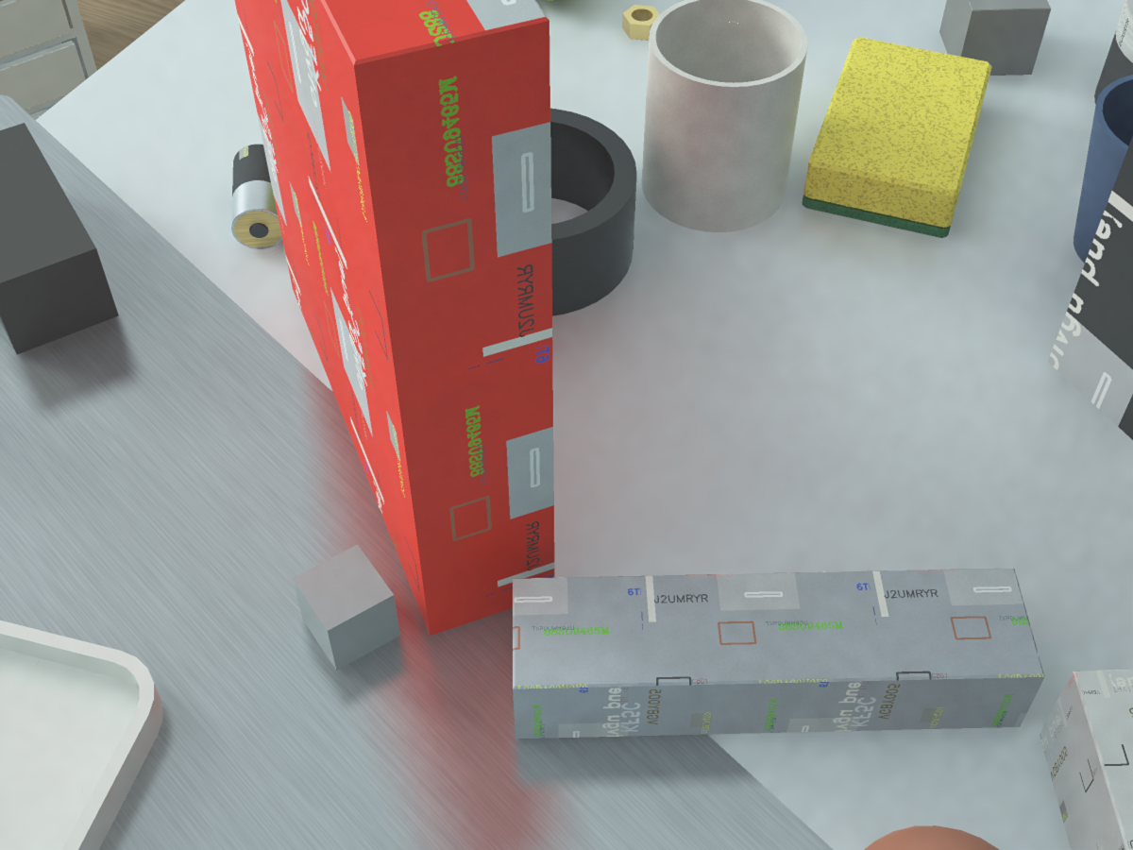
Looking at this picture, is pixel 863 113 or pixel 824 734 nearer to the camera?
pixel 824 734

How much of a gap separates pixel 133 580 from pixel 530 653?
6.88 inches

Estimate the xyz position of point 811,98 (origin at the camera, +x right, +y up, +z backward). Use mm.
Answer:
(134, 178, -780)

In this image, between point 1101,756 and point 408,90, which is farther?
point 1101,756

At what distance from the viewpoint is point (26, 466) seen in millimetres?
612

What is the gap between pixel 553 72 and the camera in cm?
79.6

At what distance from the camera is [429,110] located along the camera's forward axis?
1.226 ft

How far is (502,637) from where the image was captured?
1.824 feet

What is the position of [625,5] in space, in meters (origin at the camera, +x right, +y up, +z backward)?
(0.035, 0.247, -0.838)

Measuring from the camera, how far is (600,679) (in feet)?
1.643

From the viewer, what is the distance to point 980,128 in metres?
0.763

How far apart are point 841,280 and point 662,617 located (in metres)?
0.240

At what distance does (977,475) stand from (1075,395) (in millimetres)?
70

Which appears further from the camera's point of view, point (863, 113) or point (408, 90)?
point (863, 113)

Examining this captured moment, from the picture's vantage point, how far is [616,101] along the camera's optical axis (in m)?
0.778

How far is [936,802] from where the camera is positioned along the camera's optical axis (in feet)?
1.679

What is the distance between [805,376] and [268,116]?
0.260 metres
